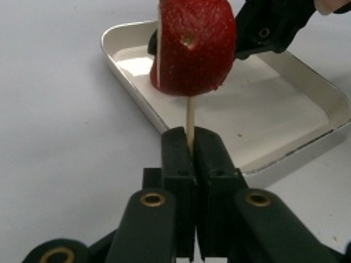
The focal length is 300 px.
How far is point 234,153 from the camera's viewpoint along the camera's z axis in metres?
0.186

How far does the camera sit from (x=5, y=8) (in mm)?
241

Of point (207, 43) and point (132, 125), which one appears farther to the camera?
point (132, 125)

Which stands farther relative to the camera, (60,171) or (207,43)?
(60,171)

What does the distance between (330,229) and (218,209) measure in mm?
125

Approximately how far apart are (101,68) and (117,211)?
116 mm

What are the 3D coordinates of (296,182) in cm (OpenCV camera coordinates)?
(7.3, 3.1, 18.5)

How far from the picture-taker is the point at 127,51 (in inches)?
9.22

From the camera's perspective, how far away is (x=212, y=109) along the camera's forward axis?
21.0 cm

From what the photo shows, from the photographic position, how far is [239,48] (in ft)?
0.581

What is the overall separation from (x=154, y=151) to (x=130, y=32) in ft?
0.355

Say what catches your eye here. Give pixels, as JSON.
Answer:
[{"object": "thin wooden skewer", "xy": [189, 116]}]

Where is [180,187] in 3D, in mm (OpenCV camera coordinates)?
(1, 14, 76)

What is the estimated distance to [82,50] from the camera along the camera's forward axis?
22.6cm

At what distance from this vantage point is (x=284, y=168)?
0.191 metres

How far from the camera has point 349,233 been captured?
169mm

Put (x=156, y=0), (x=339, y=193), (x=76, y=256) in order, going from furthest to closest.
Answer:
(x=156, y=0), (x=339, y=193), (x=76, y=256)

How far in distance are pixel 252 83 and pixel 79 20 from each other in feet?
0.515
